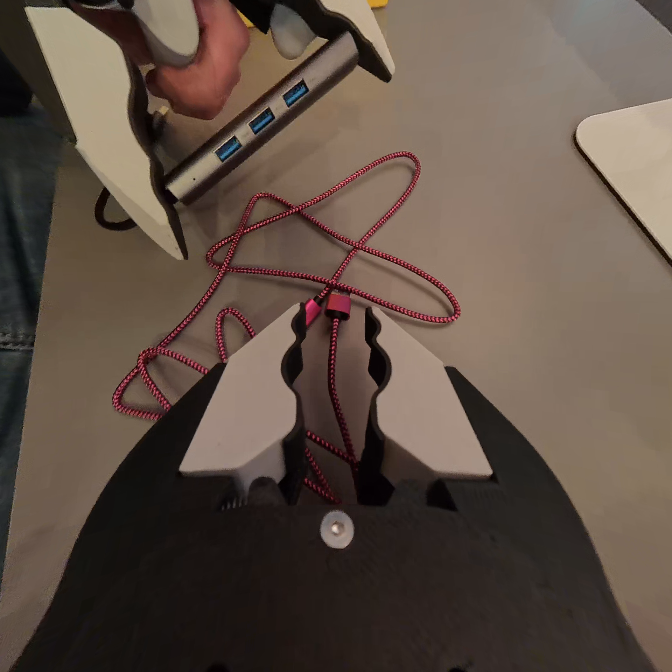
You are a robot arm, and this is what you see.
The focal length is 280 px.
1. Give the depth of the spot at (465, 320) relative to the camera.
about 17.8 cm
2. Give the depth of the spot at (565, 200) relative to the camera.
about 21.0 cm
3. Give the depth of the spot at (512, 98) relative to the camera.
about 24.9 cm
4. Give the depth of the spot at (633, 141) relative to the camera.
about 22.5 cm
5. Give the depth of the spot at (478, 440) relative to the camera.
about 6.9 cm
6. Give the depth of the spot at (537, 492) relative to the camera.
about 5.9 cm
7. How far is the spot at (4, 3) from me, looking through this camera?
about 9.8 cm
